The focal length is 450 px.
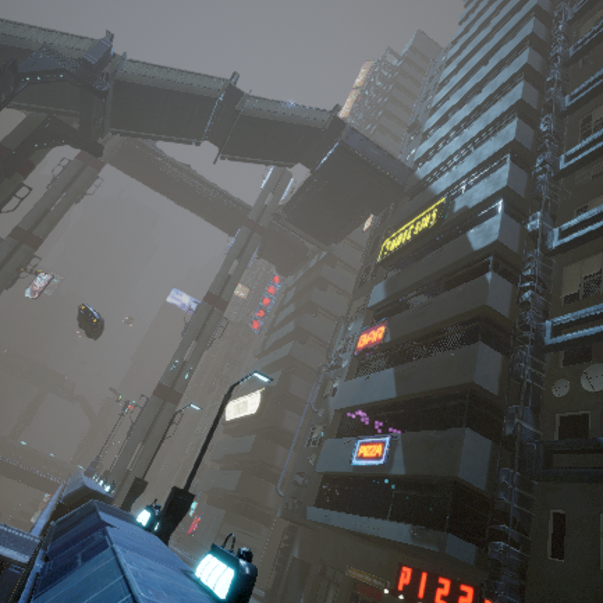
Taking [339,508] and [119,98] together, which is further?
[119,98]

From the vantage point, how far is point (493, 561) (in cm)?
1176

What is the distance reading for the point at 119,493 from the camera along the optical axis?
105 ft

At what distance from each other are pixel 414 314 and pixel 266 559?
25.0 metres

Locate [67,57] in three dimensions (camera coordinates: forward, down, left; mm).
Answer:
(22172, -12401, 11896)

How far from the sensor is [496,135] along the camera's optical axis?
21.4 m

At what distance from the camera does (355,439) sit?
18.6 meters

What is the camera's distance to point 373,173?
3021 cm

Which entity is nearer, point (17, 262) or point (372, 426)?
point (372, 426)

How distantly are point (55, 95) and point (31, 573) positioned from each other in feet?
88.2

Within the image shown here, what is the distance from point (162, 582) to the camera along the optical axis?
4281mm

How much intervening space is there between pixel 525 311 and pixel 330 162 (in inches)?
794

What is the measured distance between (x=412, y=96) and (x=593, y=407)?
5687 centimetres

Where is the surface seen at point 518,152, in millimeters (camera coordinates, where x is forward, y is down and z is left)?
(20429, -6840, -9927)

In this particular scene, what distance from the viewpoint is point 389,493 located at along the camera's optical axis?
15.8 m

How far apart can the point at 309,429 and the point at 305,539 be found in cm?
582

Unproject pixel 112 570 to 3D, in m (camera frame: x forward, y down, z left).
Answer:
(4.39, 2.63, 1.86)

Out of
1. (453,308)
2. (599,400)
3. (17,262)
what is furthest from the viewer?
(17,262)

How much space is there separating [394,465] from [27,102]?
91.0ft

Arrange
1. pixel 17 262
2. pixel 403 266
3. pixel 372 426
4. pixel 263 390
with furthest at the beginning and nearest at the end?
pixel 263 390 → pixel 17 262 → pixel 403 266 → pixel 372 426

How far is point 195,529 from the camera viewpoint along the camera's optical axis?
38.1m

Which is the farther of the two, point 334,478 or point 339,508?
point 334,478

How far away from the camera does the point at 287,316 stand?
47869 millimetres
